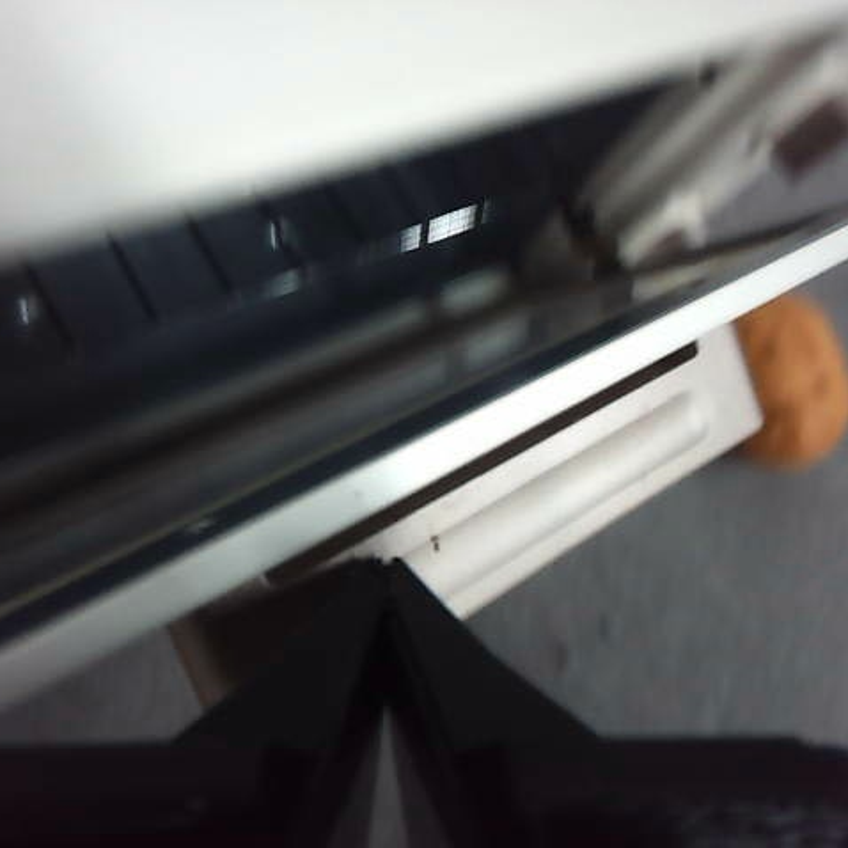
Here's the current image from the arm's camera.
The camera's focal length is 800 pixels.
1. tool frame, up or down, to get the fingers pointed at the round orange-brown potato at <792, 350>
down
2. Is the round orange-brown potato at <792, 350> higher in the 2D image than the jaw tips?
yes
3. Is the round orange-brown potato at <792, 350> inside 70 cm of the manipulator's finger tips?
yes
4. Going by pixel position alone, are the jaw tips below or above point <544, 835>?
above
